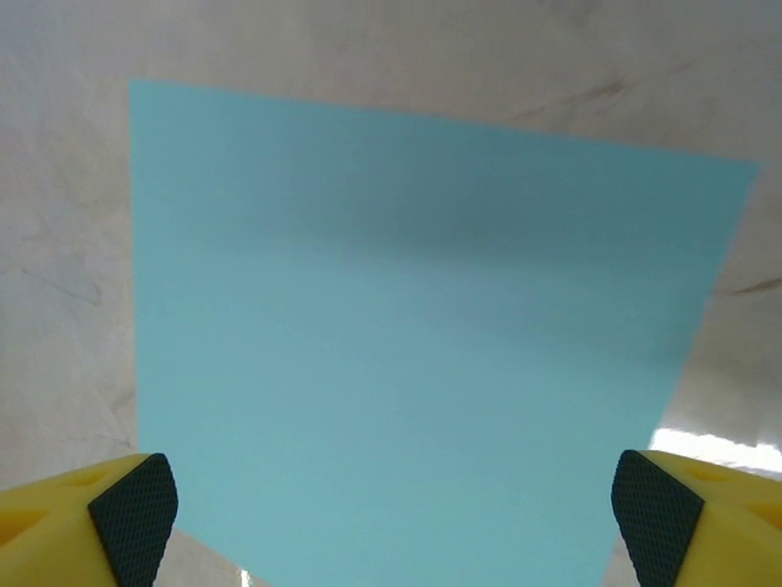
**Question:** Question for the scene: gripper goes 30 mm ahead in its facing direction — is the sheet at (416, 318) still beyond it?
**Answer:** Yes.

